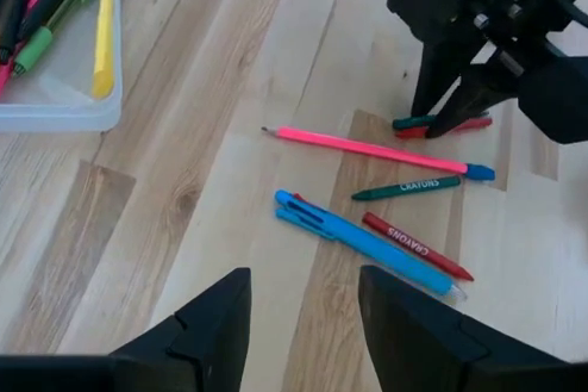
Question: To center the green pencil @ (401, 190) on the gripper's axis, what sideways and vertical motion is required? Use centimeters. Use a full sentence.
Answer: In the gripper frame, pointing the fingers straight at the green pencil @ (401, 190) calls for a shift of 8.3 cm to the right and 2.1 cm down.

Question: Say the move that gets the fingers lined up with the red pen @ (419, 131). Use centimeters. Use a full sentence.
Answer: Depth aside, aligning with the red pen @ (419, 131) needs a move of 10.4 cm to the right and 1.6 cm up.

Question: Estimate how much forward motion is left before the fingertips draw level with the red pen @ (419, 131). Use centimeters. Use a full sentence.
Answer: Along the gripper's pointing direction, the red pen @ (419, 131) lies ahead of the fingertips by 21.0 cm.

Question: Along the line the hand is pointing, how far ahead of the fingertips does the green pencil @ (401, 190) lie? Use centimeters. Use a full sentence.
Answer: Along where the gripper points, the separation between its tips and the green pencil @ (401, 190) is 17.5 cm.

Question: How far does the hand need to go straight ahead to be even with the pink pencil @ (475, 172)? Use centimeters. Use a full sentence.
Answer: The gripper's remaining advance to be level with the pink pencil @ (475, 172) is 19.3 cm.

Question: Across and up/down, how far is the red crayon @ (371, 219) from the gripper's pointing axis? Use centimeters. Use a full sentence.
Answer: To line the gripper up with the red crayon @ (371, 219) in its own frame, it should move 5.9 cm to the right and 3.9 cm down.

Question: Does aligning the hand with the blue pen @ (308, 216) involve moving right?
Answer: yes

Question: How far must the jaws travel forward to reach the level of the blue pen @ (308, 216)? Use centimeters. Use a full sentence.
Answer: Looking down the gripper's axis, the fingertips are behind the blue pen @ (308, 216) by 15.0 cm.

